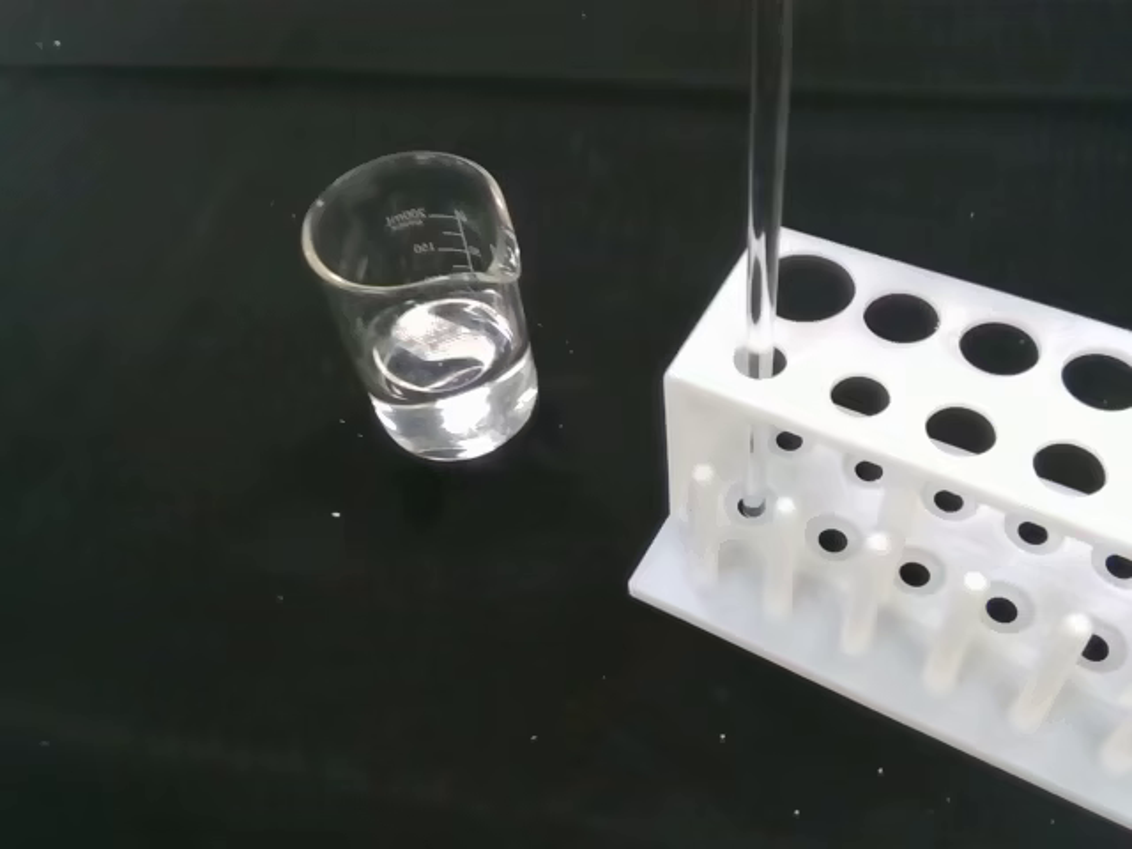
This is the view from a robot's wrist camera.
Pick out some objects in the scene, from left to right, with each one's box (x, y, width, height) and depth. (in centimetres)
glass beaker: [301, 152, 237, 308], 40.8 cm
white test tube rack: [630, 230, 502, 598], 37.2 cm

